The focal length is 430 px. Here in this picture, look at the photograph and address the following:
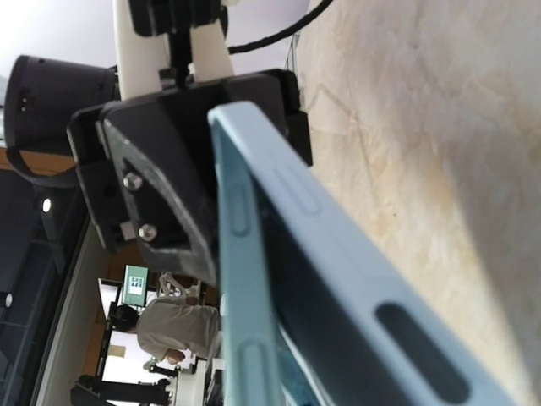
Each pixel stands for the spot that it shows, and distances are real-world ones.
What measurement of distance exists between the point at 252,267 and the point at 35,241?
215.13 inches

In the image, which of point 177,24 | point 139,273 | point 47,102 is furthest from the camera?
point 139,273

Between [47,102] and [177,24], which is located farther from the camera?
[47,102]

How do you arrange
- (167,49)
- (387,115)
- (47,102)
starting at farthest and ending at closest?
(387,115) → (47,102) → (167,49)

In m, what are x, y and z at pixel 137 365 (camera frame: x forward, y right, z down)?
(3.192, -1.013, 1.276)

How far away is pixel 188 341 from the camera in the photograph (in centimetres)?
269.8

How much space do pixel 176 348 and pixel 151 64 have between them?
276.6 centimetres

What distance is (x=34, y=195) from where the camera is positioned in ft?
15.987

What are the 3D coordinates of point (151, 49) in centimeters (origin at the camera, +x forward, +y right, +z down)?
(17.5, -4.9, -6.5)

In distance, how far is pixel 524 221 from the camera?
0.403ft

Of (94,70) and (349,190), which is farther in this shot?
(349,190)

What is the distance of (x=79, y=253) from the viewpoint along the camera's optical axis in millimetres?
5330

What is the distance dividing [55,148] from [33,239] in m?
5.264

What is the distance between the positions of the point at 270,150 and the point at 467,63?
0.119m

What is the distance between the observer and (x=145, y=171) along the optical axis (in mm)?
132

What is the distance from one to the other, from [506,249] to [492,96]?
0.057 metres

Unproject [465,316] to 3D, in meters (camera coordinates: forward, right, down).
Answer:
(0.145, 0.072, 0.041)

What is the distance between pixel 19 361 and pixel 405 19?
5.327 metres

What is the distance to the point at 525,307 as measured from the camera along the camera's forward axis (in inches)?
4.58

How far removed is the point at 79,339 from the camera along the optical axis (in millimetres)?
5149

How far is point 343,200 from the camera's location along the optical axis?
303 mm

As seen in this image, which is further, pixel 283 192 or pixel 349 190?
pixel 349 190

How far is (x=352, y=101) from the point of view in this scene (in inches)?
12.39
